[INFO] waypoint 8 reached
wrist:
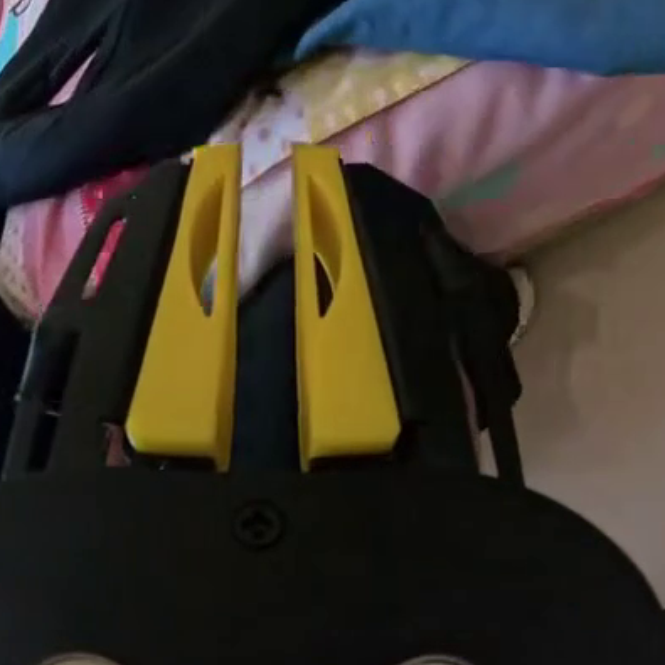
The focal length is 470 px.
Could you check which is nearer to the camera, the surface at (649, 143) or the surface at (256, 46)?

The surface at (256, 46)

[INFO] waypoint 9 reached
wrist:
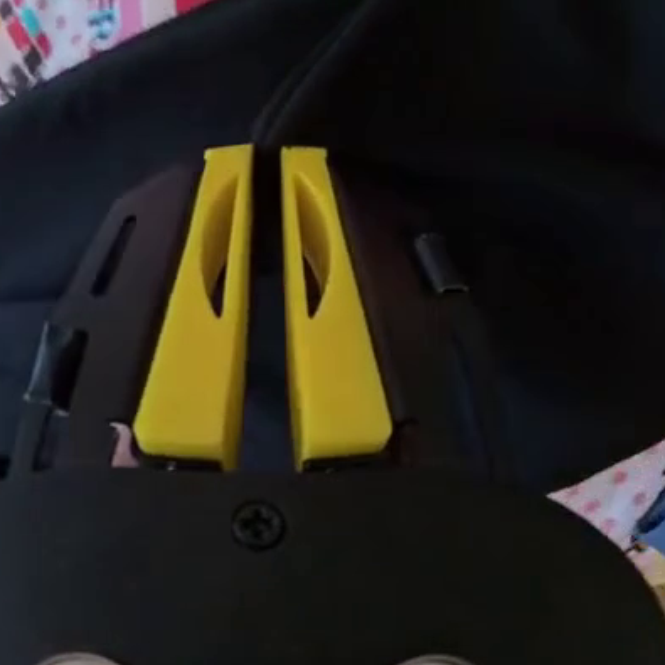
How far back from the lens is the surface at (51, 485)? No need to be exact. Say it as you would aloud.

Five centimetres

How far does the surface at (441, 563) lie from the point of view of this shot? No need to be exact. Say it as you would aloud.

Six centimetres

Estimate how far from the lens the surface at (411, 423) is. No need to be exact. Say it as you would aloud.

Seven centimetres

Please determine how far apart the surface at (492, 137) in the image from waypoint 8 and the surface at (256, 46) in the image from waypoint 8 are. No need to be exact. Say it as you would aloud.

Thirteen centimetres

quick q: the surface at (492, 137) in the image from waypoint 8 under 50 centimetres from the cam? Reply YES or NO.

YES

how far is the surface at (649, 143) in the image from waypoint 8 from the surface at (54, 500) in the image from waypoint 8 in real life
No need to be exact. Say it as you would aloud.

Thirty-seven centimetres

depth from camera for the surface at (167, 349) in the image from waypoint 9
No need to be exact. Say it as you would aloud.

Seven centimetres

